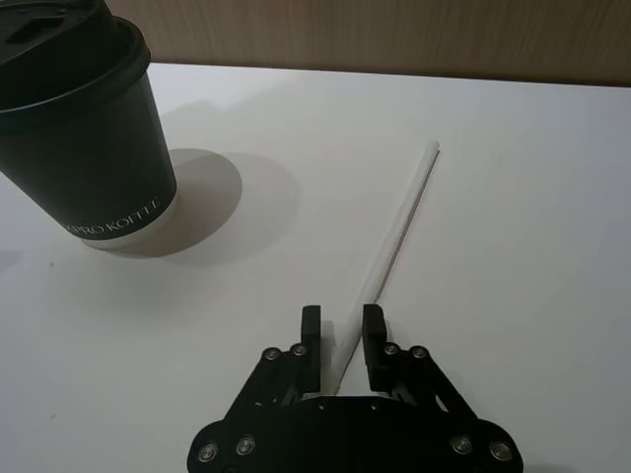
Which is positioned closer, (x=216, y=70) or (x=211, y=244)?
(x=211, y=244)

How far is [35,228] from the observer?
22.9cm

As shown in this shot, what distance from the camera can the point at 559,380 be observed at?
0.539ft

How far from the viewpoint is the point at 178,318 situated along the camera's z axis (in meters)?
0.188

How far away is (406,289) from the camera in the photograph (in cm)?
19.6

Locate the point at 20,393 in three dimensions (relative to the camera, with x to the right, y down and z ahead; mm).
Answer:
(-130, 69, 168)

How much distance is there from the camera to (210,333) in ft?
0.601

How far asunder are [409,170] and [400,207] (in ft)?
0.109

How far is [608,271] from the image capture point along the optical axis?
199 mm

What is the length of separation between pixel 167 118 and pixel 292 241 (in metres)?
0.162

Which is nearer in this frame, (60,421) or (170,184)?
(60,421)

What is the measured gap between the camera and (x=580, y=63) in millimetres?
298

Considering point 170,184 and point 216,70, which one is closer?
point 170,184

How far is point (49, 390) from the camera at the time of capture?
16.8cm

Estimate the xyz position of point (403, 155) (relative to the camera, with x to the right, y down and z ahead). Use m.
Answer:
(0.058, -0.055, 0.260)

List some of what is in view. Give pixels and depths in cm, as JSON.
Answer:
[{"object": "straw", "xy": [399, 222], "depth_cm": 22.4}]

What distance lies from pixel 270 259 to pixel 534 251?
14.3 cm

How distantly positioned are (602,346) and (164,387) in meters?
0.197
